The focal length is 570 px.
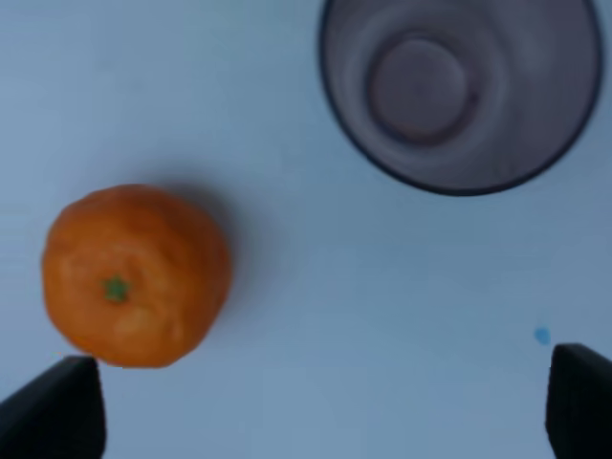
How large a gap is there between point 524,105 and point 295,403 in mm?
163

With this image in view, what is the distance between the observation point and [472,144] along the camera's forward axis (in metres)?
0.24

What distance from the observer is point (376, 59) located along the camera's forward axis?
0.24 metres

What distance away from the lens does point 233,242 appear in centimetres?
25.5

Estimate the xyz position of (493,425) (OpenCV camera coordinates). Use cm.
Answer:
(8.5, 8.6, 26.2)

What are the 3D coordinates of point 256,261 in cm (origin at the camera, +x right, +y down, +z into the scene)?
(-2.1, 1.2, 25.6)

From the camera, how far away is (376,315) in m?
0.26

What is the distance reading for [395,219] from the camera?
24.9cm

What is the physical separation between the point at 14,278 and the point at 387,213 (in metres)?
0.17

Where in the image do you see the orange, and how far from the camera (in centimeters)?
(135, 275), 20.9 centimeters

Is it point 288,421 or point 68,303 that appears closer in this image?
point 68,303

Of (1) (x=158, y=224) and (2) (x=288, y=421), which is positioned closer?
(1) (x=158, y=224)

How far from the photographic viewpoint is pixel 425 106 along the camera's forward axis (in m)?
0.24

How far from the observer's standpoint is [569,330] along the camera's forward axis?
0.829 feet

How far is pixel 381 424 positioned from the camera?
26.5 centimetres

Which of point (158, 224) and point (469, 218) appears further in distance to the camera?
point (469, 218)

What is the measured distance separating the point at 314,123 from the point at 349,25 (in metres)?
0.04

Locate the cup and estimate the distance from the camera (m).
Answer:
[464, 91], 0.239 m

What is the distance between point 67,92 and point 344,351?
165 millimetres
